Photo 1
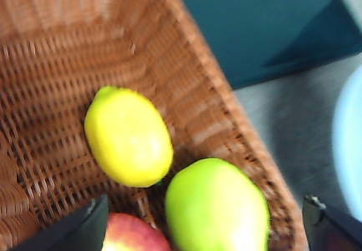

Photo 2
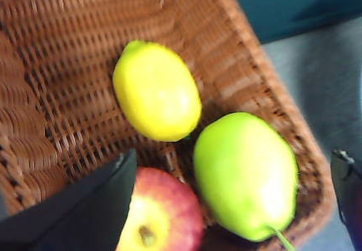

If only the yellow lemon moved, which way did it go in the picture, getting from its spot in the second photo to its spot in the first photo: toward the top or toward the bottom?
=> toward the bottom
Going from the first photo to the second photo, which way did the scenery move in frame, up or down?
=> up
